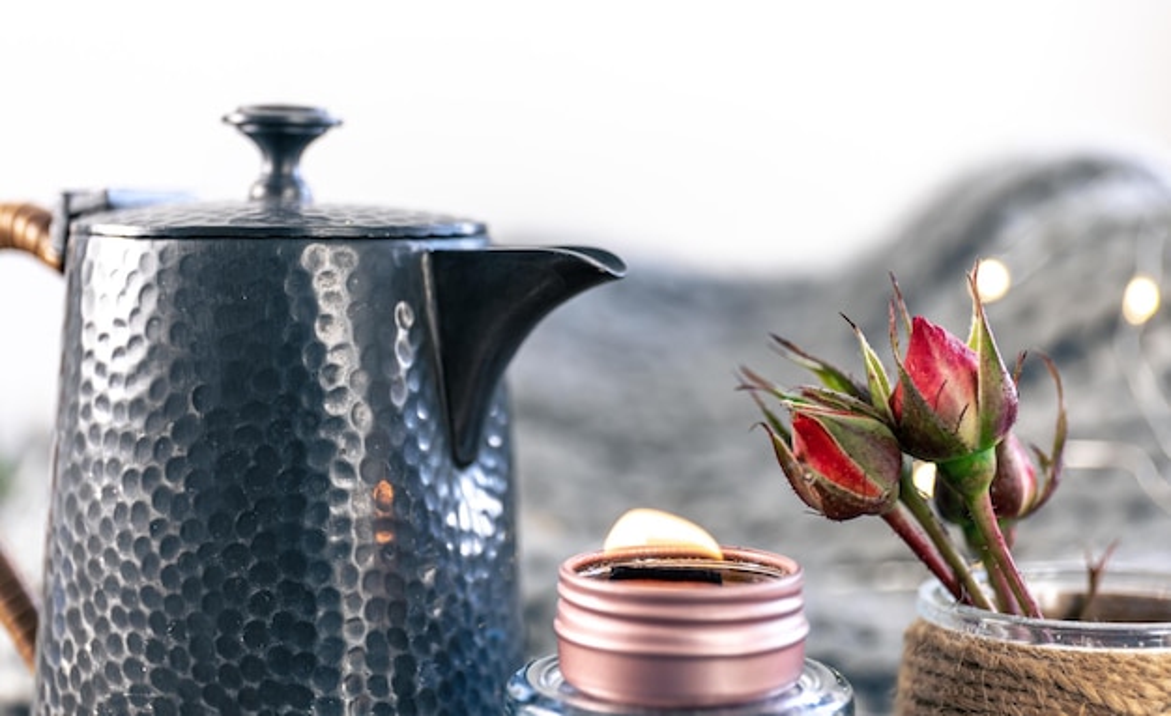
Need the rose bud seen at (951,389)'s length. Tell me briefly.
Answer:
3.8 cm or so.
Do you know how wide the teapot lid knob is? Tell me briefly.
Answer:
It measures about 2.9 cm.
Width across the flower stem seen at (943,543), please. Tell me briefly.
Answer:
Looks like 0.4 cm.
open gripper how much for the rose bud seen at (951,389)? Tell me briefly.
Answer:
I'd put it at 2.6 cm.
